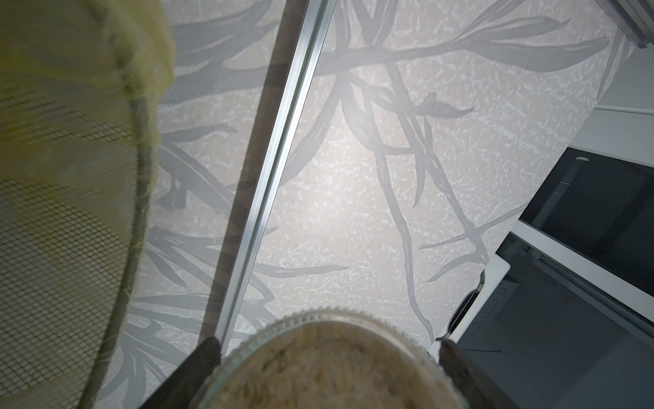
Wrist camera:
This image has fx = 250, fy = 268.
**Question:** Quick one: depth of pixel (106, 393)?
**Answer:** ~0.505 metres.

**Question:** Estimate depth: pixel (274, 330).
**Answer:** ~0.079 metres.

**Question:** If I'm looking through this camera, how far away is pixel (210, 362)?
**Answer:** ~0.082 metres.

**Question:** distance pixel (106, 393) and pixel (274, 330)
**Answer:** ~0.677 metres.

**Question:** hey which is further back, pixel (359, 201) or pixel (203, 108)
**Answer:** Pixel (359, 201).

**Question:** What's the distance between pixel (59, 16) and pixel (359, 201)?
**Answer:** ~0.394 metres.

